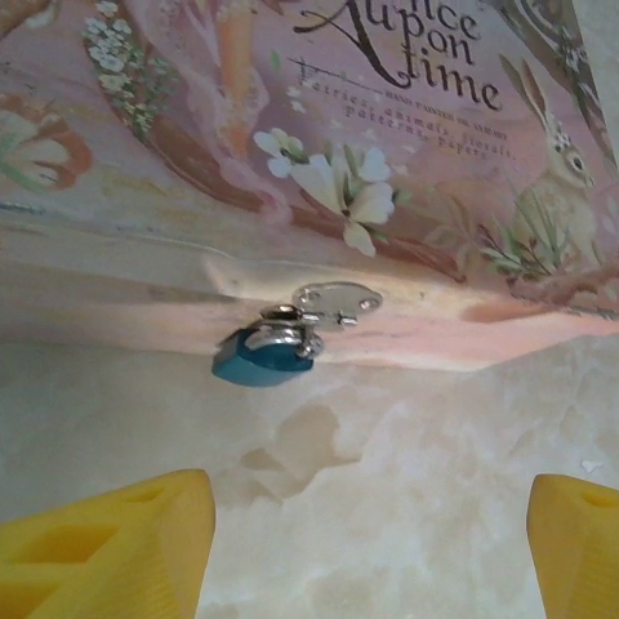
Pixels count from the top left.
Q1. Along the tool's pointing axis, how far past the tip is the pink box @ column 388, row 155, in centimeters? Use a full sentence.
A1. Counting only the direction the gripper points, the pink box @ column 388, row 155 is ahead of the jaw tips by 6.8 cm.

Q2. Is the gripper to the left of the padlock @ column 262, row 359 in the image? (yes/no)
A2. no

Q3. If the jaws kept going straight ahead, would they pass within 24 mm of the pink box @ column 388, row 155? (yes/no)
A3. no

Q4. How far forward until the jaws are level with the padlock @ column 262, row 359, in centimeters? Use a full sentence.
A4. The padlock @ column 262, row 359 lies ahead of the gripper tips, along the gripper axis, by 5.4 cm.

